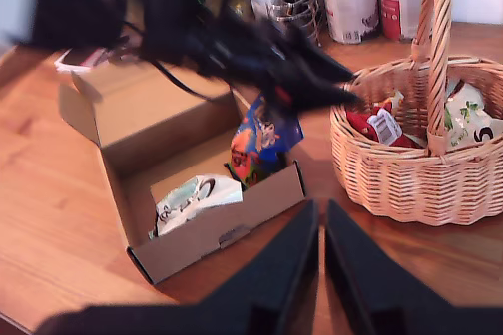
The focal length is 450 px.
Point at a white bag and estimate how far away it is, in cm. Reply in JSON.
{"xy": [196, 201], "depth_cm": 47.9}
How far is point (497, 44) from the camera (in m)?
0.765
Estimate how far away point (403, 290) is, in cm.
8.3
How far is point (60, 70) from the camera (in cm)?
91.1
